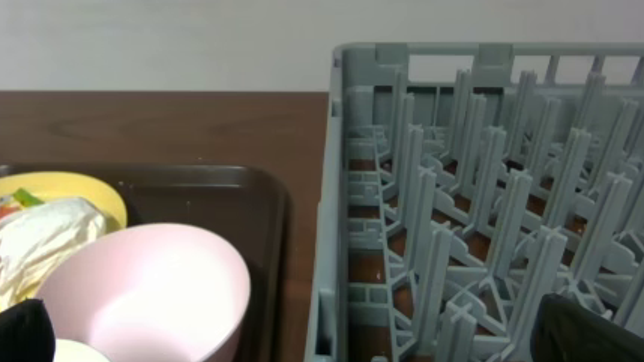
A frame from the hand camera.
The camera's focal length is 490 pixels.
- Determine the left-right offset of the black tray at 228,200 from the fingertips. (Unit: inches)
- 1.8 in to the left
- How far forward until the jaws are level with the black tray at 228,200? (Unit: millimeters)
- 290 mm
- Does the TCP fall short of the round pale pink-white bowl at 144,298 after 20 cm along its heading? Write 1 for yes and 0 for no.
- 0
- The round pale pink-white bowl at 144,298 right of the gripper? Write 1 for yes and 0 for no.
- 0
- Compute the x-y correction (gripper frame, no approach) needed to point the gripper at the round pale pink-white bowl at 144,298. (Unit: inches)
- 3.4 in to the left, then 5.1 in down
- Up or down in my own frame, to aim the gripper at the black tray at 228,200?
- down
